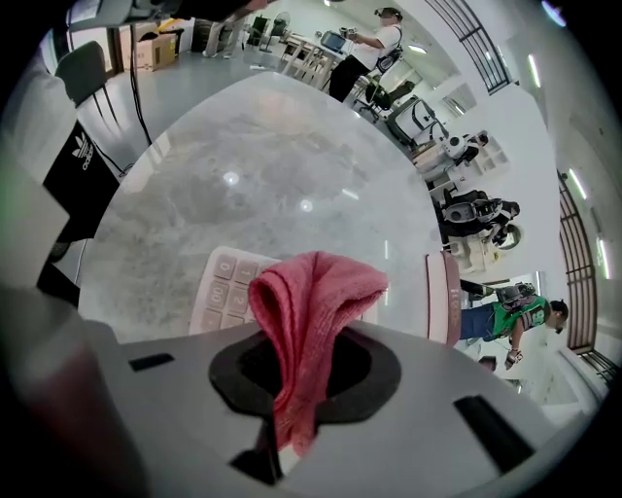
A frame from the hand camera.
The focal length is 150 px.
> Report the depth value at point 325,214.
18.1cm
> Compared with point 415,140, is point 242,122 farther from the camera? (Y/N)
N
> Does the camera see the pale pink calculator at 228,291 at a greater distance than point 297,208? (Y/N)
N
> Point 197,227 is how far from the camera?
11.3cm
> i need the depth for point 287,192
16.4cm
